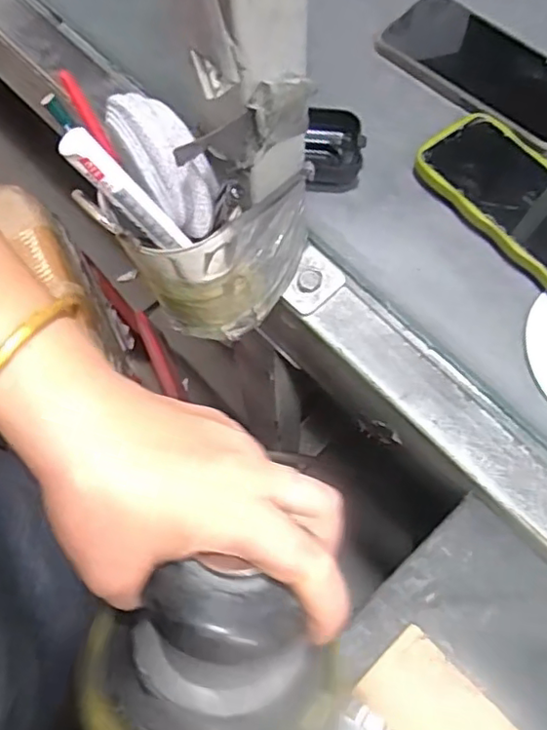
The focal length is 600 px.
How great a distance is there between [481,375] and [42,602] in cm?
33.6

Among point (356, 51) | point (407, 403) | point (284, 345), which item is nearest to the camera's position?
point (407, 403)

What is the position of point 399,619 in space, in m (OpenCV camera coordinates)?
(0.073, 0.147, 0.335)

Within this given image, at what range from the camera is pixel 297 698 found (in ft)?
0.806

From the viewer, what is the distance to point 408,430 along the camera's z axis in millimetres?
383

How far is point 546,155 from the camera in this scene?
448mm

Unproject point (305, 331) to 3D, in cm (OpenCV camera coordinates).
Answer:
(2.2, -2.2, 40.7)

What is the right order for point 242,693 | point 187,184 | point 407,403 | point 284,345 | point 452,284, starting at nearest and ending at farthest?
point 242,693 < point 187,184 < point 407,403 < point 452,284 < point 284,345

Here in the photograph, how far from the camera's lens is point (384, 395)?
0.376 metres

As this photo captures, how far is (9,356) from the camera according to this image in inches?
8.66

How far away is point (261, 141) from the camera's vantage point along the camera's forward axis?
0.947ft

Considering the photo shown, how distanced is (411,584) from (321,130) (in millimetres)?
318

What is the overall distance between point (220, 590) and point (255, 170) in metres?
0.210

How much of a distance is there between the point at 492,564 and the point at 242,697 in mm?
183

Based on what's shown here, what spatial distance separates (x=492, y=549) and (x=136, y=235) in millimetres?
273

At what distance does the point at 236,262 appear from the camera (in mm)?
357

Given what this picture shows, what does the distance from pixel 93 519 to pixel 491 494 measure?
0.240 metres

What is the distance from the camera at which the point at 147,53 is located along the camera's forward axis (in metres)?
0.506

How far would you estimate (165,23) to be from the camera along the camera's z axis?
0.505 m

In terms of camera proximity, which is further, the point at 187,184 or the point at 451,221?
the point at 451,221

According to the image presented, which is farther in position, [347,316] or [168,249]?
[347,316]

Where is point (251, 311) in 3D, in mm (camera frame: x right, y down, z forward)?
(-14, -34, 392)

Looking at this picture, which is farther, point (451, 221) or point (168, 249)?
point (451, 221)
